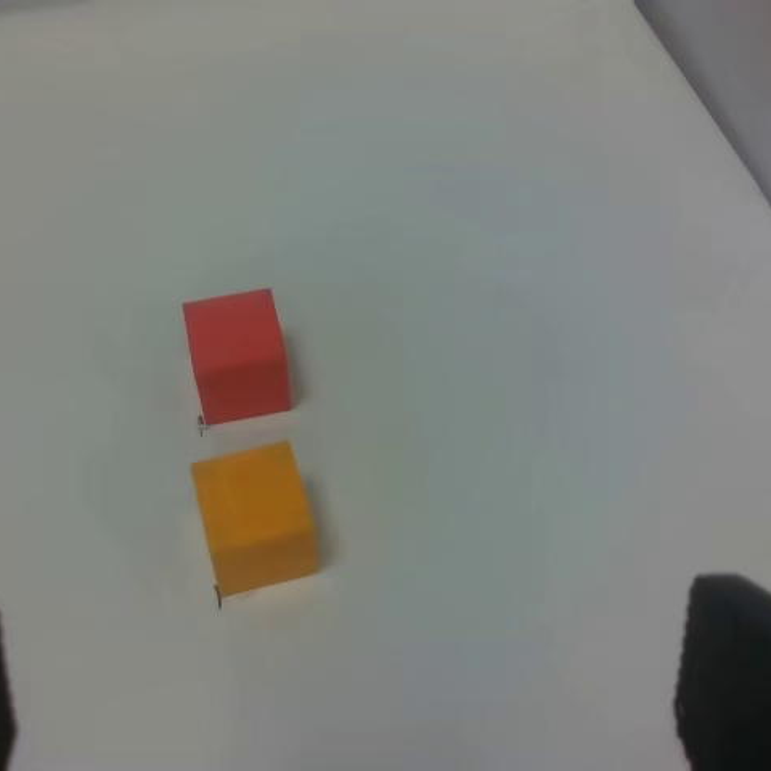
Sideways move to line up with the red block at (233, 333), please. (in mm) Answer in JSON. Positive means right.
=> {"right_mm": -24}
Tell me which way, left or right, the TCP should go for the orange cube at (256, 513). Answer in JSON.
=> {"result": "left"}
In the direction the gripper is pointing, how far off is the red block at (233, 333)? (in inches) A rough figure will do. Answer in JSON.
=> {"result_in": 12}
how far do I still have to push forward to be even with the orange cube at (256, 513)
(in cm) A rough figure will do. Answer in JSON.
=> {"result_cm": 23}
